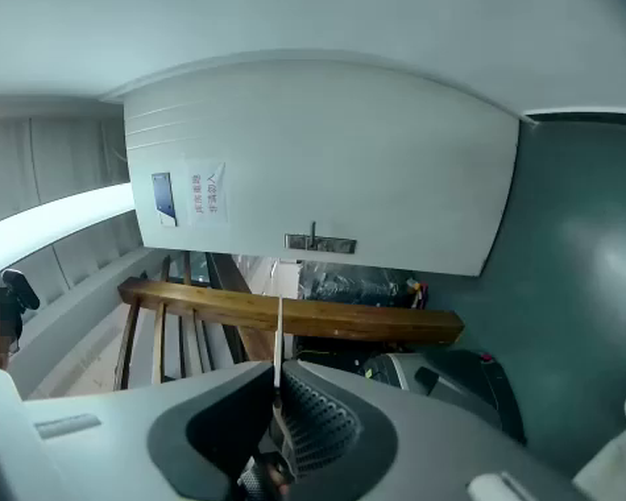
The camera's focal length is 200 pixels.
* **lens-to-distant handle distance:** 95.7 cm.
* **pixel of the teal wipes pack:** No teal wipes pack in view.
